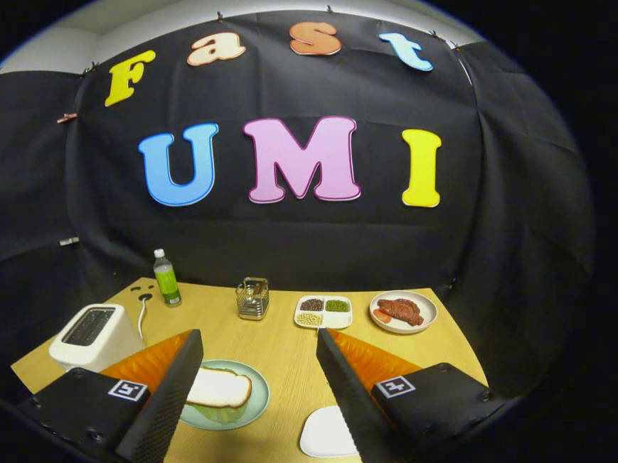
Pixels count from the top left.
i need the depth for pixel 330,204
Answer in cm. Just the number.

72.2

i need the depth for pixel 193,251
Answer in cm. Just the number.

77.4

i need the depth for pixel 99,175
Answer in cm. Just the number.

68.9

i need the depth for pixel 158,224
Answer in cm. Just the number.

74.7

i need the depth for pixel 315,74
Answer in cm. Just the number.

59.9

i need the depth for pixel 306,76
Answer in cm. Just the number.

60.1

